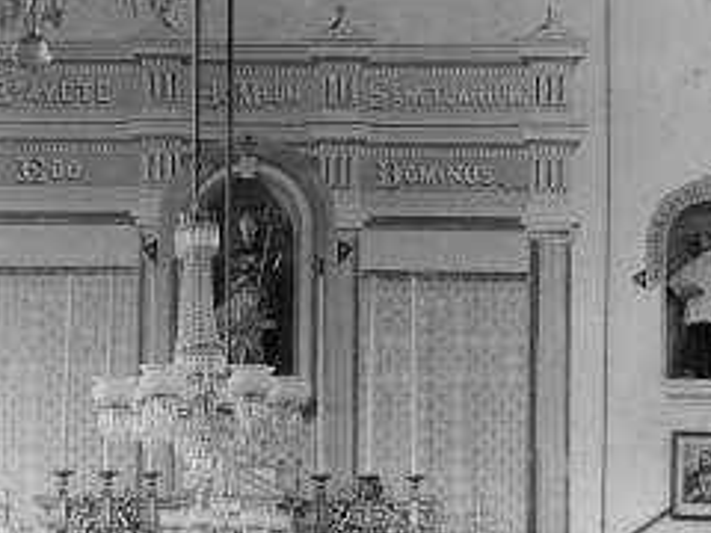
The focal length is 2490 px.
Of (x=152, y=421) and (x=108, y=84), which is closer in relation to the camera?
(x=152, y=421)

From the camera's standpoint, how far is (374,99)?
19389 mm

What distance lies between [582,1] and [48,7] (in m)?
10.3

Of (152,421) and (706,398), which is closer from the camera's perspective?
(152,421)

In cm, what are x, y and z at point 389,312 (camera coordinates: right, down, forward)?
(26, 35, 1911)

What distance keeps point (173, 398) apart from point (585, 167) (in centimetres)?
574

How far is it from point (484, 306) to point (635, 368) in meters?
1.23

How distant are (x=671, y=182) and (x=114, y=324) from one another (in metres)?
4.39

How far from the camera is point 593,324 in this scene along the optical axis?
62.9 ft

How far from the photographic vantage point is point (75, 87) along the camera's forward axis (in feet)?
63.1

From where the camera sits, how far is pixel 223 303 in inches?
737

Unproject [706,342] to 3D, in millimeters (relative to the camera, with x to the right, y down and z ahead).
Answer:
(2662, 576, 19204)

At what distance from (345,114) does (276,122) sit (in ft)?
1.74

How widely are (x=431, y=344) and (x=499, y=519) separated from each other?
142cm

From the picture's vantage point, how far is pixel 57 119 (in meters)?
19.1

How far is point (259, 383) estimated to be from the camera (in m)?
14.9

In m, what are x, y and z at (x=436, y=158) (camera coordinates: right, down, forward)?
(0.62, -0.83, 19.32)

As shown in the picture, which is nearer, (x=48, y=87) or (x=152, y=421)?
(x=152, y=421)

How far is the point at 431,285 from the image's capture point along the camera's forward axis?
19.2 m

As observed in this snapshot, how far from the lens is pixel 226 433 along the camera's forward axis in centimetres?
1487

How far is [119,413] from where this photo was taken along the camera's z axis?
53.3ft
